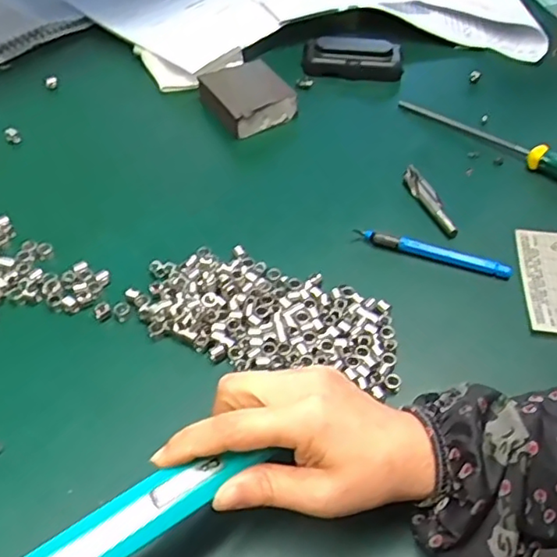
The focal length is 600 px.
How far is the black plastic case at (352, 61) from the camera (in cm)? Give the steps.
Edge pixels: (302, 55), (402, 61)
Physical span parallel to the image plane ≈ 10.6 cm
Span in pixels = √((402 − 302)² + (61 − 55)²) = 100 px
Distance = focal length × physical span ÷ span in pixels = 600 × 10.6 ÷ 100 = 63.6 cm
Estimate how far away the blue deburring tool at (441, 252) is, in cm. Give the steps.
Edge pixels: (354, 231), (512, 273)
Physical span parallel to the image plane ≈ 12.7 cm
Span in pixels = √((512 − 354)² + (273 − 231)²) = 163 px
Distance = focal length × physical span ÷ span in pixels = 600 × 12.7 ÷ 163 = 46.7 cm
